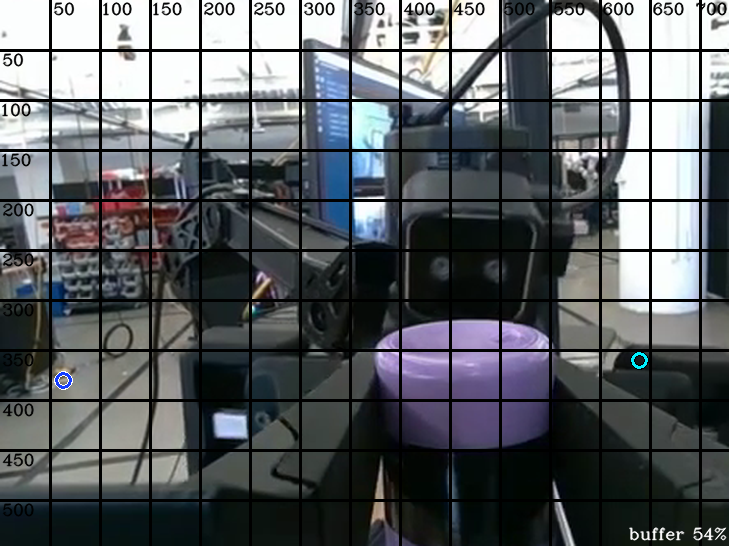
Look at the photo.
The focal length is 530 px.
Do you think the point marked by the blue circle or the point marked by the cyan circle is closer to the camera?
Of the point marked by the blue circle and the point marked by the cyan circle, the shallower in depth is the point marked by the cyan circle.
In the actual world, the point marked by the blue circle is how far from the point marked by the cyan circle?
Straight-line distance, the point marked by the blue circle to the point marked by the cyan circle: 4.61 meters.
